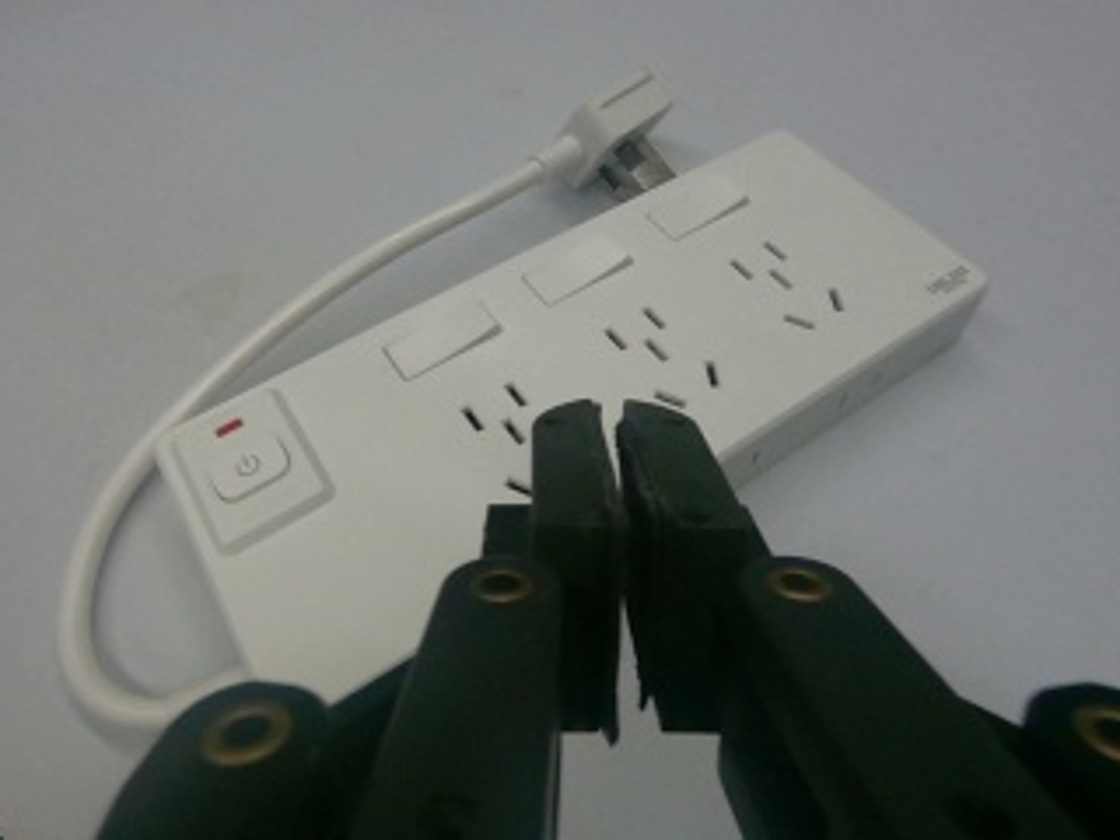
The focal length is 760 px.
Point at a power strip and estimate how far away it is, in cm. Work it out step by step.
Location: (750, 295)
Edge pixels: (216, 584), (901, 218)
Size in the image = √((901 − 216)² + (584 − 218)²) = 777 px
Actual size ≈ 21.0 cm
Distance = focal length × actual size / size in the image = 760 × 21.0 / 777 = 20.5 cm
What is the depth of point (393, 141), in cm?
29.4
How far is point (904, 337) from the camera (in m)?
0.20
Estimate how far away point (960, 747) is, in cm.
5.4
